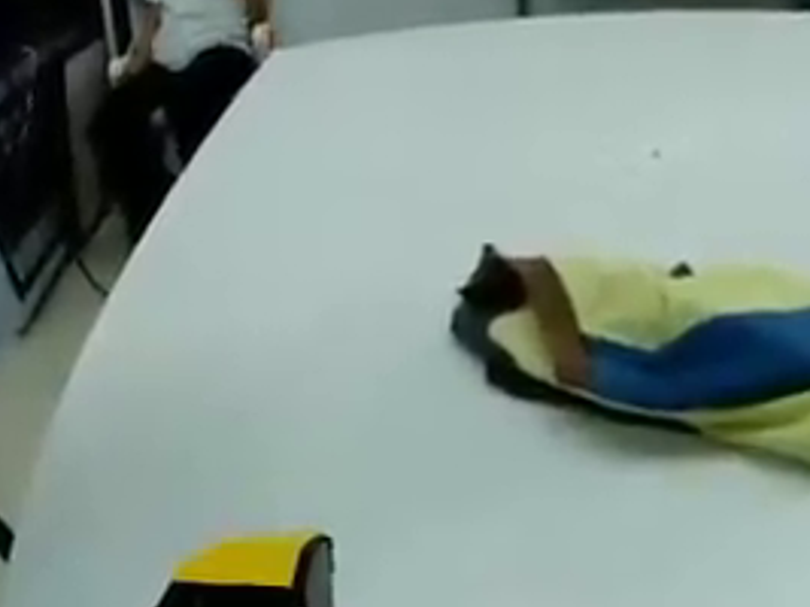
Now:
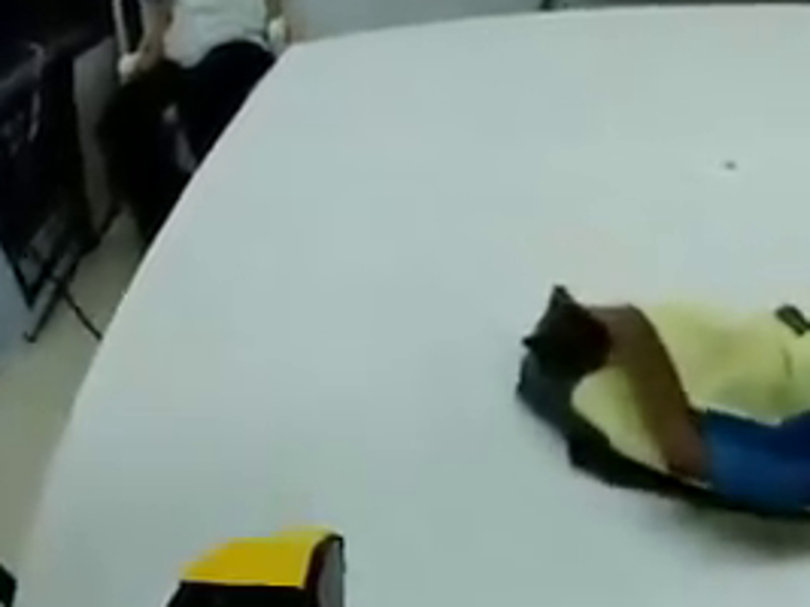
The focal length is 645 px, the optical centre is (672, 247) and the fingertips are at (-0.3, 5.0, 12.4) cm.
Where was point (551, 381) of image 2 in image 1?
[476, 319]
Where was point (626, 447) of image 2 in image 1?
[528, 366]
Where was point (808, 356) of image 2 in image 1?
[680, 297]
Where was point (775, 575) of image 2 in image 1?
[653, 475]
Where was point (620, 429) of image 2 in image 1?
[525, 352]
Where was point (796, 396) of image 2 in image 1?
[668, 327]
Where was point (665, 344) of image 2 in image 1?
[566, 286]
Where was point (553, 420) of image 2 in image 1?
[475, 350]
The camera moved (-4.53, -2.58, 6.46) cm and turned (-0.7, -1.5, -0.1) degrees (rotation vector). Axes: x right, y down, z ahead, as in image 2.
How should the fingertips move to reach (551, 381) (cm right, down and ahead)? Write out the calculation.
Same point in image 1: (476, 319)
Lens distortion: small
Without the rotation = (476, 319) rotated by (0.7, 1.5, 0.1) degrees = (494, 310)
Parallax in y = 310 - 381 = -71 px
Pixels from centre = 310 - 247 = 63 px
Depth = (focal length * move down - pixels from centre * move ahead) / parallax = (645 * (-2.58) - 63 * 6.46) / (-71) = (-1664.1 - 406.98) / (-71) = -2071.08 / (-71) = 29.2 cm
Right of the camera ≈ -5.6 cm
Down from the camera ≈ 6.2 cm
From the fingertips = (right, down, depth) - fingertips = (-5.6, 6.2, 29.2) - (-0.3, 5.0, 12.4) = (-5.3, 1.2, 16.8) cm
Is that point where the fingertips would close? no
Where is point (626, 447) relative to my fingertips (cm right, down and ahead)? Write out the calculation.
Same point in image 1: (528, 366)
Lens distortion: small
Without the rotation = (528, 366) rotated by (0.7, 1.5, 0.1) degrees = (546, 357)
Parallax in y = 357 - 447 = -90 px
Pixels from centre = 357 - 247 = 110 px
Depth = (focal length * move down - pixels from centre * move ahead) / parallax = (645 * (-2.58) - 110 * 6.46) / (-90) = (-1664.1 - 710.6) / (-90) = -2374.7 / (-90) = 26.4 cm
Right of the camera ≈ -1.9 cm
Down from the camera ≈ 8.5 cm
From the fingertips = (right, down, depth) - fingertips = (-1.9, 8.5, 26.4) - (-0.3, 5.0, 12.4) = (-1.6, 3.5, 14.0) cm
Is that point where the fingertips would close? no
